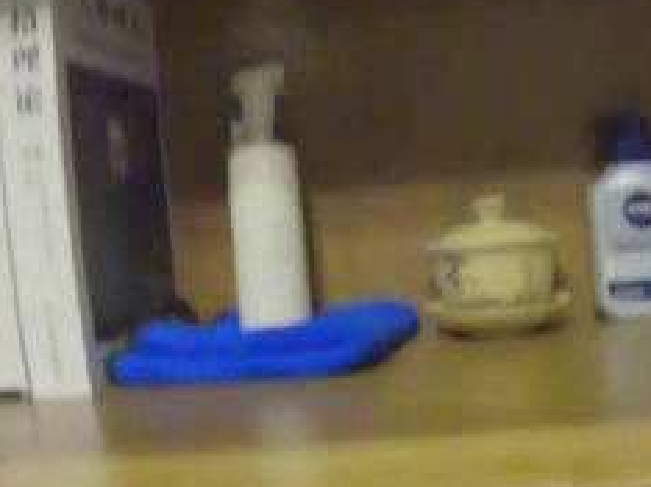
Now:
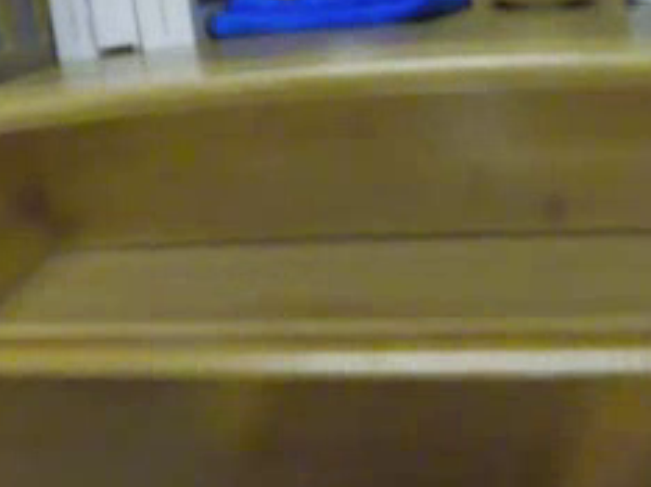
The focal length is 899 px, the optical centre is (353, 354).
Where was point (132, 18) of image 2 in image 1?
[19, 357]
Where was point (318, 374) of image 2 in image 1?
moved
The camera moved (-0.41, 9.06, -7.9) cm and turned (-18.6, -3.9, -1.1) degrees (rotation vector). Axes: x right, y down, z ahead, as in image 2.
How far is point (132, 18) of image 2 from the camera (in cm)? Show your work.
In image 1: (19, 357)
Lens distortion: too large to triangulate
Estimated depth ≈ 51.2 cm
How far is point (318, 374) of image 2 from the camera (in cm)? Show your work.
In image 1: it moved, so can't triangulate
Estimated depth ≈ 12.3 cm
